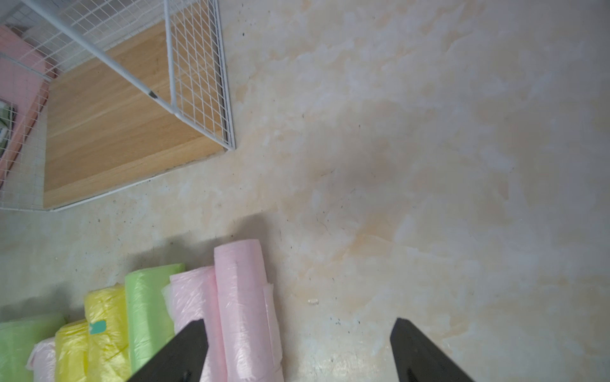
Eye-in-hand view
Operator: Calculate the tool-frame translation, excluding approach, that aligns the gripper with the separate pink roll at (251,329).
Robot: left by 4.2 cm, down by 7.8 cm
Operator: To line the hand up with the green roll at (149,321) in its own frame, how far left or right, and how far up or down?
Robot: left by 13.9 cm, down by 8.8 cm
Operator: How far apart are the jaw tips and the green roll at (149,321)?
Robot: 17.6 cm
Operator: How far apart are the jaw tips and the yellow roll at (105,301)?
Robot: 22.5 cm
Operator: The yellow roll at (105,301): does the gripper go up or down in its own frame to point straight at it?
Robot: down
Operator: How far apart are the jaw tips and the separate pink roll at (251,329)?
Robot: 10.2 cm
